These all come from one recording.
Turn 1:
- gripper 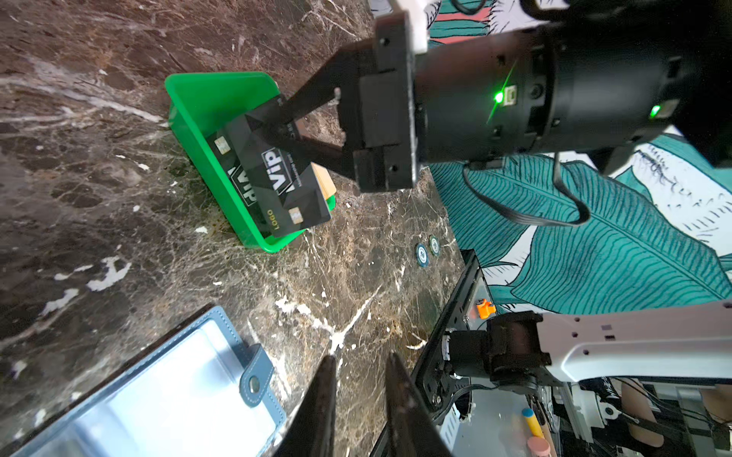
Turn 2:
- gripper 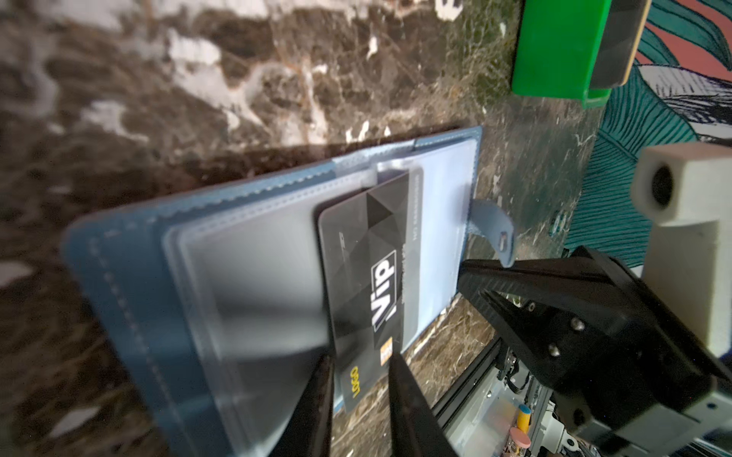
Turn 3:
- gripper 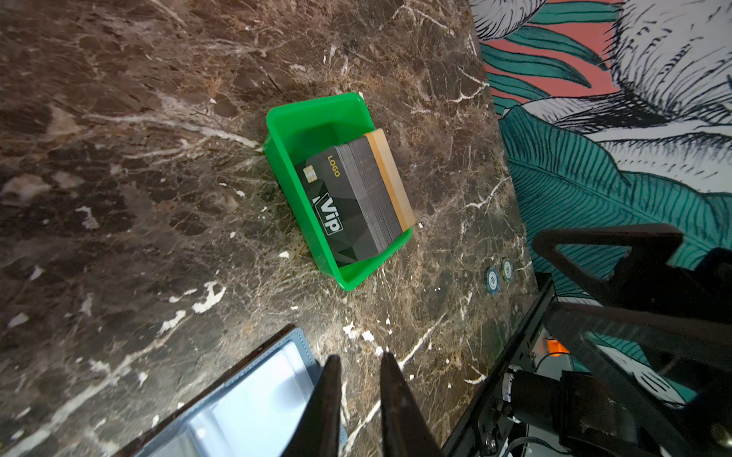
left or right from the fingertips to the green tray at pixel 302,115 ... Left
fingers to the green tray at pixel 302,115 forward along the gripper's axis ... 14 cm
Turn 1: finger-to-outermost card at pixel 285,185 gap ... 13 cm
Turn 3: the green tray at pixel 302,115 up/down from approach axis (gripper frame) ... Up: 7 cm
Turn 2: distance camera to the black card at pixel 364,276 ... 9 cm
